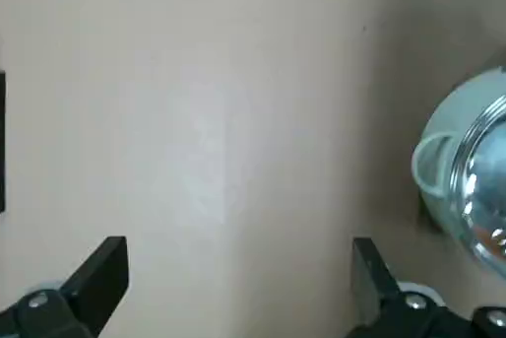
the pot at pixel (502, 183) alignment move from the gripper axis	right by 12.1 in / down by 2.8 in
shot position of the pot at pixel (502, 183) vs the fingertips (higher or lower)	higher
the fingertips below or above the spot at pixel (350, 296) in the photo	above
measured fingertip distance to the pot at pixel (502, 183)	17.7 in
